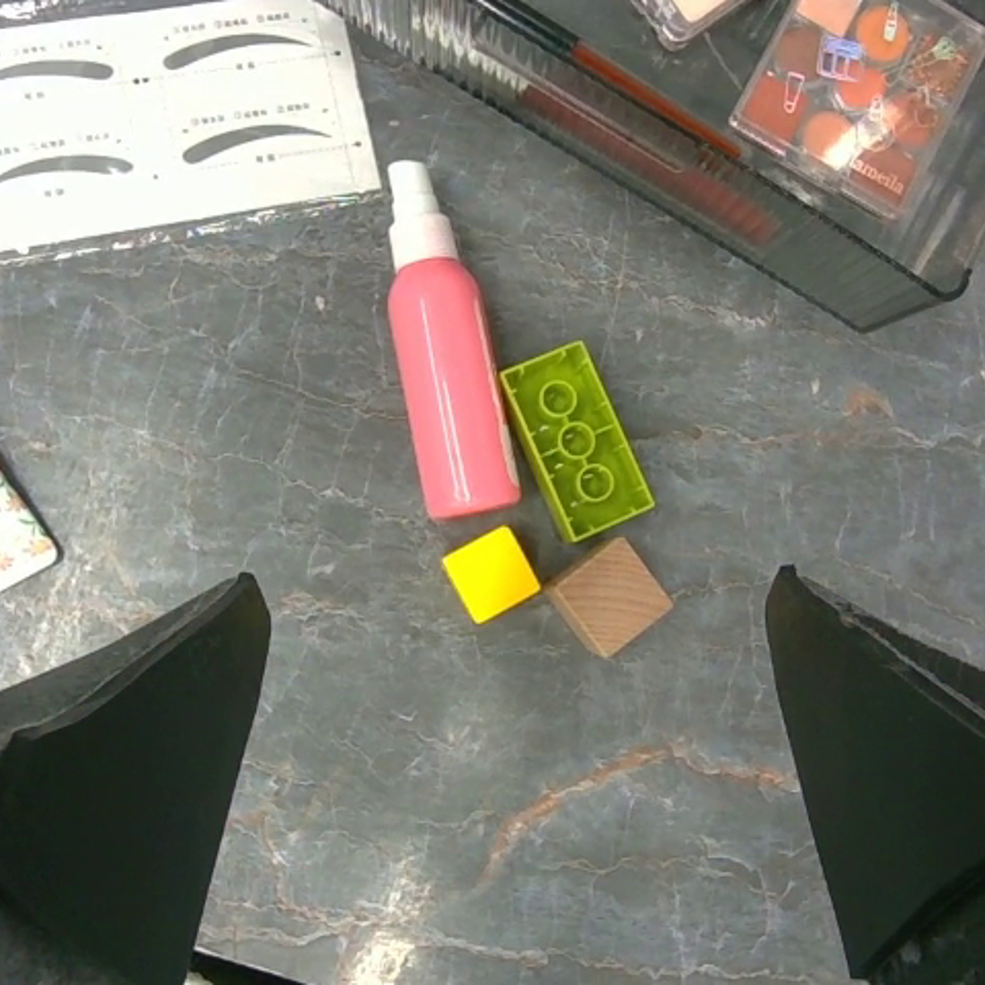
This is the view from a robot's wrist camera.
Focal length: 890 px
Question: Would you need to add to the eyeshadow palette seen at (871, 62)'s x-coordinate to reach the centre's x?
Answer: no

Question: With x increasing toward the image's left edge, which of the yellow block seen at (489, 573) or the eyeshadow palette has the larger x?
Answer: the yellow block

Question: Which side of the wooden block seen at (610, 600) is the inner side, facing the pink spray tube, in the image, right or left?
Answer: left

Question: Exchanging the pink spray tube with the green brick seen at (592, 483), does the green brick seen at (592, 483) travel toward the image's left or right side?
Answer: left

